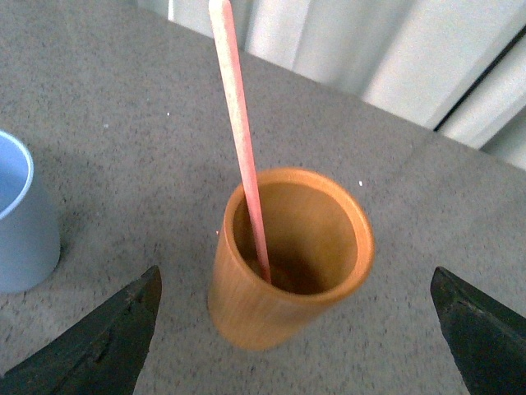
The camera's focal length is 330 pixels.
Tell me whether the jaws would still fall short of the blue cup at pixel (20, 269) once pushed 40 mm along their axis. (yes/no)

yes

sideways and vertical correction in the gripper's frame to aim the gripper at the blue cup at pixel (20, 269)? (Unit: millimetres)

The in-plane displacement from the gripper axis to the blue cup at pixel (20, 269) amounts to 159 mm left and 67 mm down.

